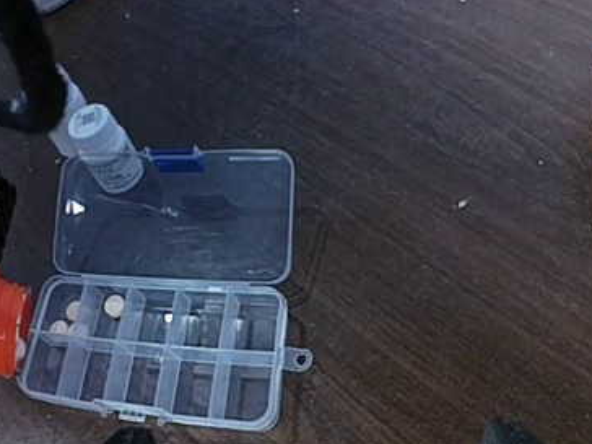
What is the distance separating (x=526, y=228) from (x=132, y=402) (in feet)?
0.691

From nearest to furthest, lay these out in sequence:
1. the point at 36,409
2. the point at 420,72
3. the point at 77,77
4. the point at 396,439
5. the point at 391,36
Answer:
the point at 396,439, the point at 36,409, the point at 420,72, the point at 391,36, the point at 77,77

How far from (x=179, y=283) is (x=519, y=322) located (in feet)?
0.539

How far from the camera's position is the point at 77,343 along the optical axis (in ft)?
0.865

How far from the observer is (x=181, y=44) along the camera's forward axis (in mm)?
385

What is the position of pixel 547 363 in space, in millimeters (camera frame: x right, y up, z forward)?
(112, -66, 226)

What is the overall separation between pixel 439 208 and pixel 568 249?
0.070 metres

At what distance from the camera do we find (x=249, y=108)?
1.106 ft

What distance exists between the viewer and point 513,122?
30.1cm

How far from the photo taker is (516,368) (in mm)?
227

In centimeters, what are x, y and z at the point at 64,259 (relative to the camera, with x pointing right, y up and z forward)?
(-13.2, -2.3, 29.7)

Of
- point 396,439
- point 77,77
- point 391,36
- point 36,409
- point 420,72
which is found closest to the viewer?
point 396,439

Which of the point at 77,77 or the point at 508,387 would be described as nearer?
the point at 508,387

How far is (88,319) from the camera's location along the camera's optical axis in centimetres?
27.1

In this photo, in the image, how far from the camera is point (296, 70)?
1.150ft

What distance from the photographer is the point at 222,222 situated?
0.968ft

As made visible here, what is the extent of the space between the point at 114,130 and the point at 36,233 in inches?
3.32

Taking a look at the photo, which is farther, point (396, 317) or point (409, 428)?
point (396, 317)

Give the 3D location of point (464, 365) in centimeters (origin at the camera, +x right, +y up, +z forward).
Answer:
(7.4, -6.5, 23.3)

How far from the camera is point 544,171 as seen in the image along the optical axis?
28.0 cm

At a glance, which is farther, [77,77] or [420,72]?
[77,77]

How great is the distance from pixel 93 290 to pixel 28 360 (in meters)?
0.053
